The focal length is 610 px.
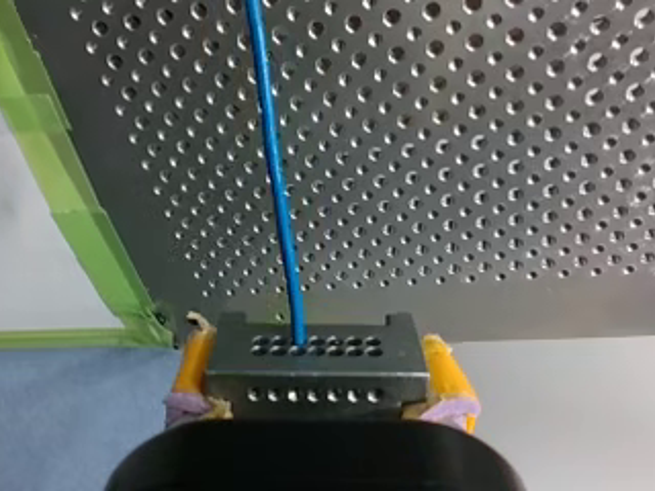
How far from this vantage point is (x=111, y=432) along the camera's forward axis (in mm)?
653

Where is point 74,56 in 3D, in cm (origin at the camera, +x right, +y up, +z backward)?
(-14.7, 11.0, -35.8)

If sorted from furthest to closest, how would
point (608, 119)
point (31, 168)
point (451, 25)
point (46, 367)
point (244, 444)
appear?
point (46, 367) > point (31, 168) > point (608, 119) > point (451, 25) > point (244, 444)

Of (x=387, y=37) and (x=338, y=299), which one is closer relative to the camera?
(x=387, y=37)

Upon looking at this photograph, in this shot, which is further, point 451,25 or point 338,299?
point 338,299

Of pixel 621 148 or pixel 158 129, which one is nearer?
pixel 621 148

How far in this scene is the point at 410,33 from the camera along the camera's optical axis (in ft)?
1.073

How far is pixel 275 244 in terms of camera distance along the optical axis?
1.431 feet

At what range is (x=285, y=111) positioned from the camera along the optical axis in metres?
0.365

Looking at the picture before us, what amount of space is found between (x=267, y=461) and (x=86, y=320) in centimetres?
49.7

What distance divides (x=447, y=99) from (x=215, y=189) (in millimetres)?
160

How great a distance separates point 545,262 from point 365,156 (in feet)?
0.479

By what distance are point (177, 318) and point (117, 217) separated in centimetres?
10.6

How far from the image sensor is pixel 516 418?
1.785 feet

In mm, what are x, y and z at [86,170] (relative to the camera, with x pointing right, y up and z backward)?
(-162, 50, -413)

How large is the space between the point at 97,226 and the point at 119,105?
4.21 inches

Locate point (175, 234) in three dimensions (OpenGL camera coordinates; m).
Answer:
(-0.110, 0.008, -0.442)

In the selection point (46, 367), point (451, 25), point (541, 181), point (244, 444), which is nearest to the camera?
point (244, 444)

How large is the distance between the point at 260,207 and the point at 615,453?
40.1cm

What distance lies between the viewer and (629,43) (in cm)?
31.8

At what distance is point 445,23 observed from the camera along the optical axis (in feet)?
1.056

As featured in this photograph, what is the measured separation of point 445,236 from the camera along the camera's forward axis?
0.412 m

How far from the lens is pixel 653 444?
1.788 feet
